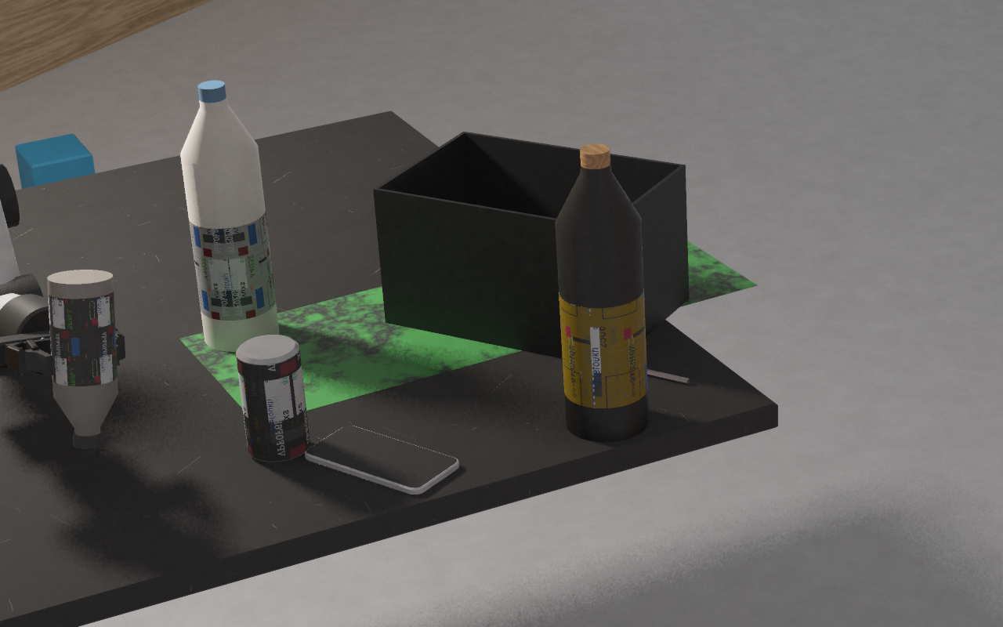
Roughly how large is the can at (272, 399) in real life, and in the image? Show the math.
Physical span ≈ 13.4 cm
Opposite edges: (265, 335), (280, 462)
Span in pixels = sqrt((280 - 265)^2 + (462 - 335)^2) = 128 px
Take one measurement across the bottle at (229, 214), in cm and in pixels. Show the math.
Physical span ≈ 8.6 cm
Opposite edges: (189, 220), (264, 210)
Span in pixels = sqrt((264 - 189)^2 + (220 - 210)^2) = 76 px
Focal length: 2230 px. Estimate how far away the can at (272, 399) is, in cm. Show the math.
Depth = focal length * physical span / span in pixels = 2230 * 13.4 / 128 = 233.5 cm
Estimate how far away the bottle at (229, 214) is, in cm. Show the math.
Depth = focal length * physical span / span in pixels = 2230 * 8.6 / 76 = 252.3 cm
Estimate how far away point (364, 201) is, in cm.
298.1
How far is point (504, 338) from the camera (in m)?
2.550
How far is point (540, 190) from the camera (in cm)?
268.5
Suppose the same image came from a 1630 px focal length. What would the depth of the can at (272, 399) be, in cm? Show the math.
Depth = focal length * physical span / span in pixels = 1630 * 13.4 / 128 = 170.6 cm
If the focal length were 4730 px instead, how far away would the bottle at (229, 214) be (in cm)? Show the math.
Depth = focal length * physical span / span in pixels = 4730 * 8.6 / 76 = 535.2 cm
